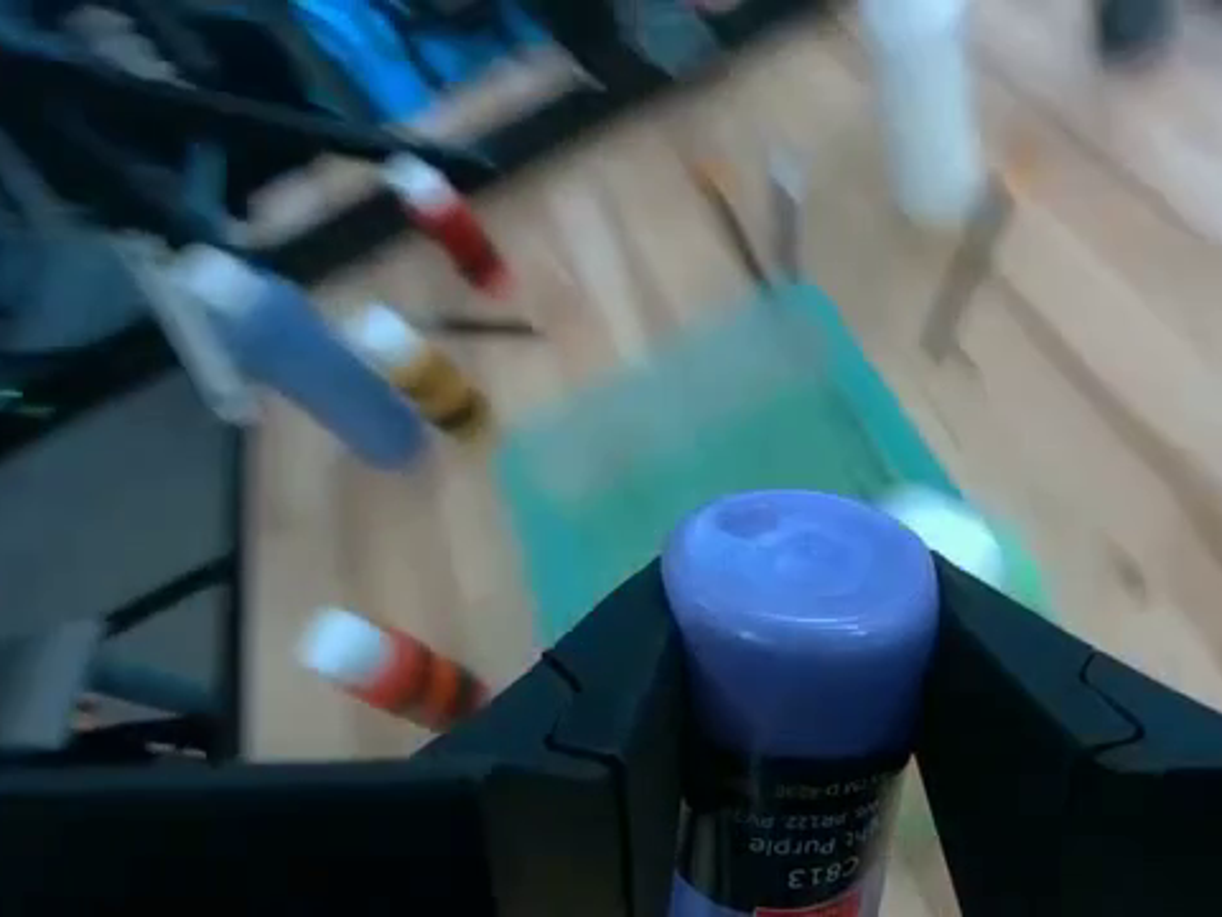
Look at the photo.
Tracing a straight line with your finger from the small purple bottle @ (291, 355) toward the purple cap @ (800, 584), do you move right or left?
Right.
If the items were listed from top to bottom as they appear in the image, would the purple cap @ (800, 584) come before the small purple bottle @ (291, 355)?
No.
Which way in the image should the small purple bottle @ (291, 355) be dragged so it ends up nearer the purple cap @ (800, 584), left or right?
Right.
When rendering a z-buffer whose values increase with distance from the camera, which has the smaller value, the small purple bottle @ (291, 355) or the purple cap @ (800, 584)?
The purple cap.
